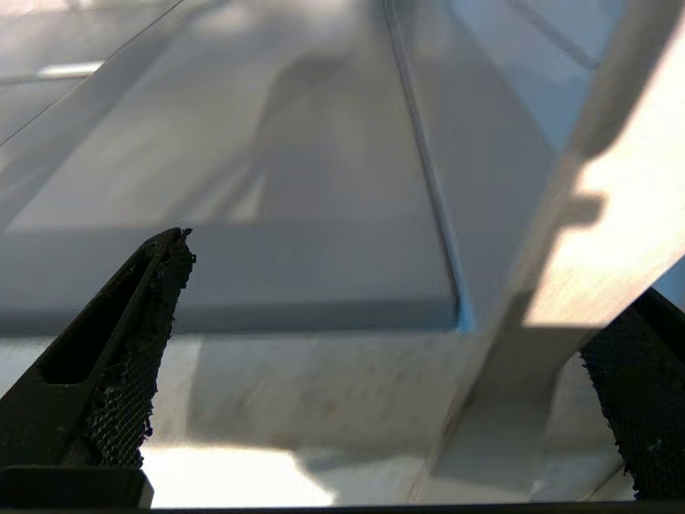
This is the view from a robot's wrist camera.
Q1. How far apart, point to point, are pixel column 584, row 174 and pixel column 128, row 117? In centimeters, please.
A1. Around 35.9 centimeters.

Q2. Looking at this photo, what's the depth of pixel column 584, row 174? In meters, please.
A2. Around 0.062 meters.

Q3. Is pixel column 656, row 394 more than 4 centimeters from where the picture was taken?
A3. Yes.

